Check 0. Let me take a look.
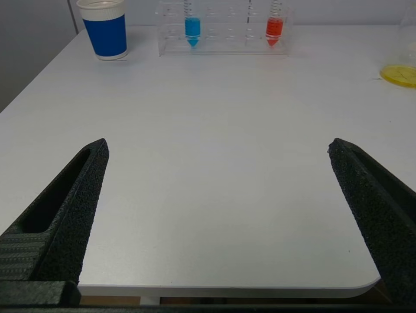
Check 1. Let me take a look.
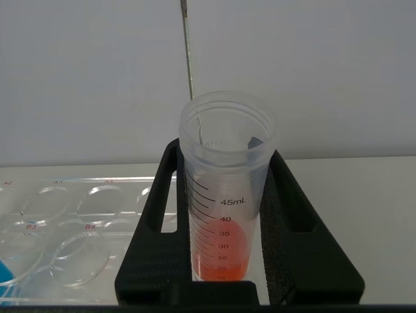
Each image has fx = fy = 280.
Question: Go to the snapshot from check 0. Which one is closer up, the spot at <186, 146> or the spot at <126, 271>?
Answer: The spot at <126, 271>

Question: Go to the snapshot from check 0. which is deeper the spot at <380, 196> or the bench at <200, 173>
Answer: The bench at <200, 173>

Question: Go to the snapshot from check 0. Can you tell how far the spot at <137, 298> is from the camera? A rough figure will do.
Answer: 0.21 m

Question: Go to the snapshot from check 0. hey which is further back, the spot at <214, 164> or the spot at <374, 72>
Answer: The spot at <374, 72>

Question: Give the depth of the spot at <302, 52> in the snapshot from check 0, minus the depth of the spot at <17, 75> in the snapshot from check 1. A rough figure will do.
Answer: 0.28 m

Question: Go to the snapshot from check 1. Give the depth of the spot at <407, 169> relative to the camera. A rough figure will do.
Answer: 0.31 m

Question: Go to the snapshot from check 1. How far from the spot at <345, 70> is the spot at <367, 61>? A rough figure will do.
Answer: 0.02 m

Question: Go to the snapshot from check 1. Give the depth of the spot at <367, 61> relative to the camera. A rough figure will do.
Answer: 0.25 m

